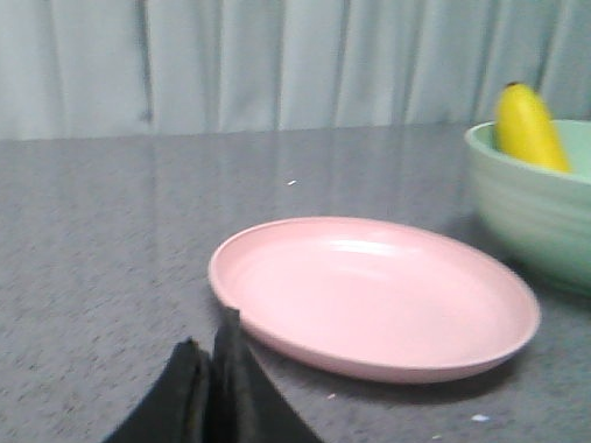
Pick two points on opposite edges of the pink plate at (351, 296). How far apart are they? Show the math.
Actual size ~ 18.4 cm
Edges: (209, 272), (538, 327)
Size in the image = sqrt((538 - 209)**2 + (327 - 272)**2) = 334 px
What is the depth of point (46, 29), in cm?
69.4
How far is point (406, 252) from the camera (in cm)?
42.4
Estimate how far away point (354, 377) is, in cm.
28.8
